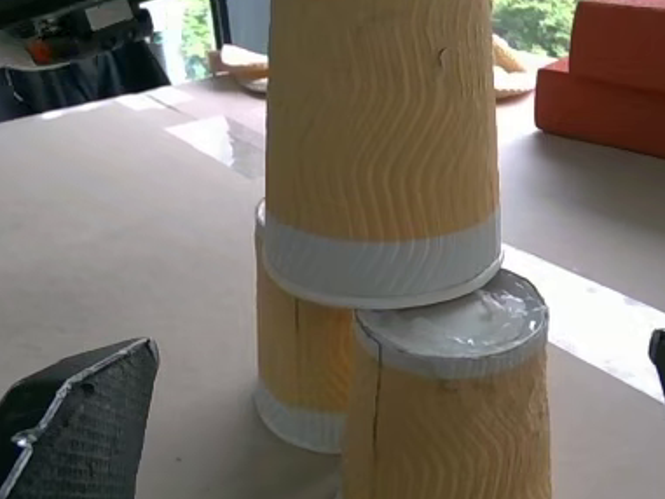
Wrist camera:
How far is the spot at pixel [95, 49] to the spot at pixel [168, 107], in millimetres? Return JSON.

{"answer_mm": 447}

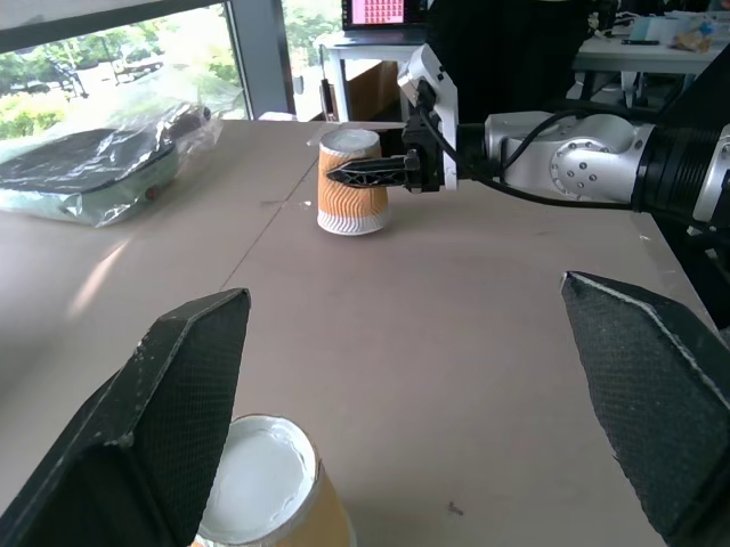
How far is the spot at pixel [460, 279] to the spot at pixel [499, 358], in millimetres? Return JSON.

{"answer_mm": 90}

